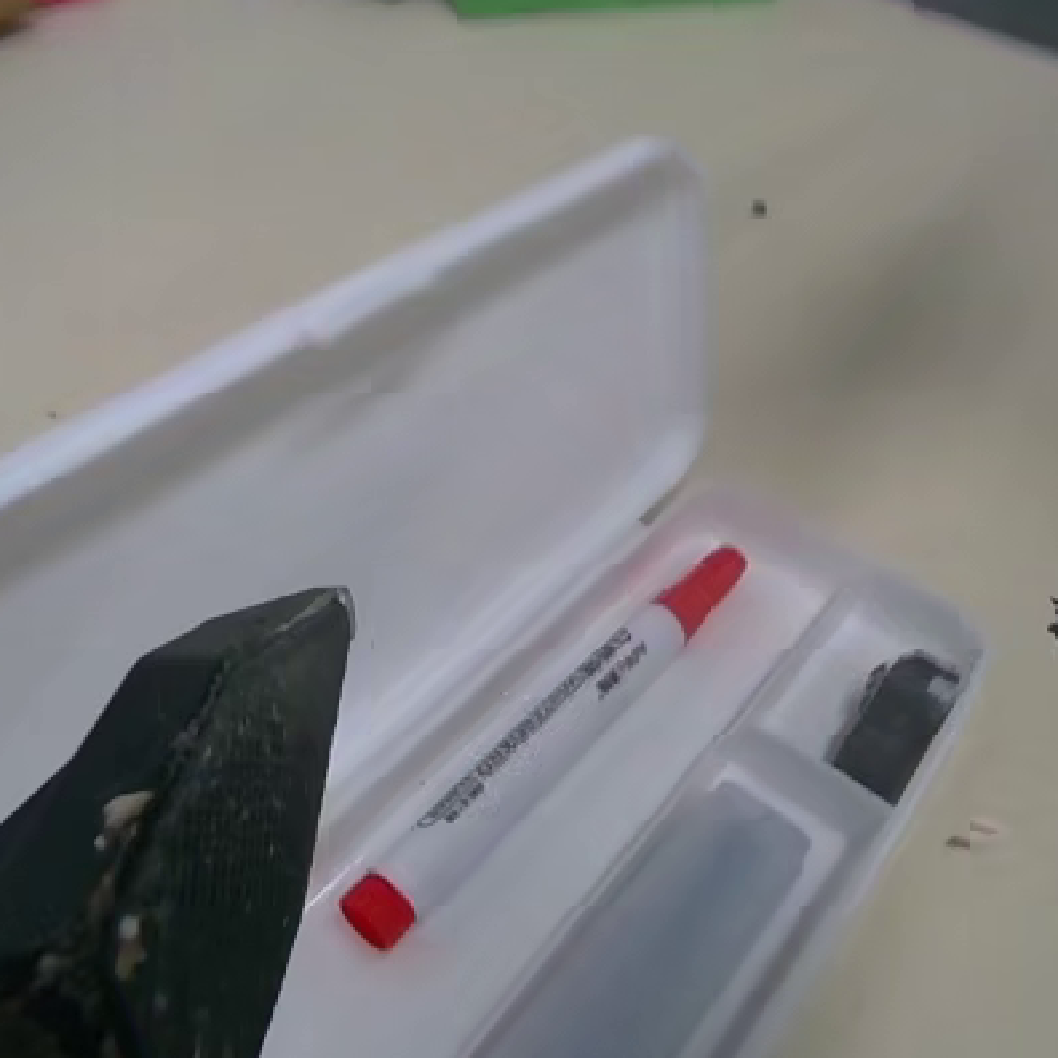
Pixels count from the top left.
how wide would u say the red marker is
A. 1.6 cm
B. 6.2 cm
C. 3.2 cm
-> A
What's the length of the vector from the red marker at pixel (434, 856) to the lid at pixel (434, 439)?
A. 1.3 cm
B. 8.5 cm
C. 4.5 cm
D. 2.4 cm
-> B
